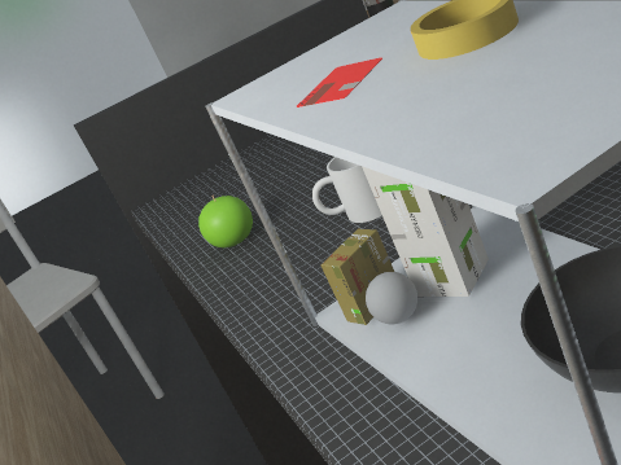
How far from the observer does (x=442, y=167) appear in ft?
1.649

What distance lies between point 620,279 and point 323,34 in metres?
1.034

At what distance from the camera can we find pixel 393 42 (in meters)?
0.786

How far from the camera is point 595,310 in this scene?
2.461 ft

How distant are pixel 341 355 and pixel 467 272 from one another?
166mm

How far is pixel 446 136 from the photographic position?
54.1 cm

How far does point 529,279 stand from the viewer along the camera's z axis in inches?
33.93

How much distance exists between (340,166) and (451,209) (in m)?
0.344

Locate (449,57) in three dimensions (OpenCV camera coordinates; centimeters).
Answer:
(11.8, -14.9, 67.9)

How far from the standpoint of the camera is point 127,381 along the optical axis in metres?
2.819

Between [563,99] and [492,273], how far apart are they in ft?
1.327

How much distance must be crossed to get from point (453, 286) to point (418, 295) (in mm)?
50

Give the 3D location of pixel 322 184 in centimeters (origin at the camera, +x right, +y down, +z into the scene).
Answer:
(1.7, -6.8, 114.7)

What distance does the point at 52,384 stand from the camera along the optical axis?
1.411 meters

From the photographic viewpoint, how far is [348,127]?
0.631m

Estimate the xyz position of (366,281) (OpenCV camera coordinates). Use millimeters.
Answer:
(63, 55, 908)

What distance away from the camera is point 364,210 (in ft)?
3.749
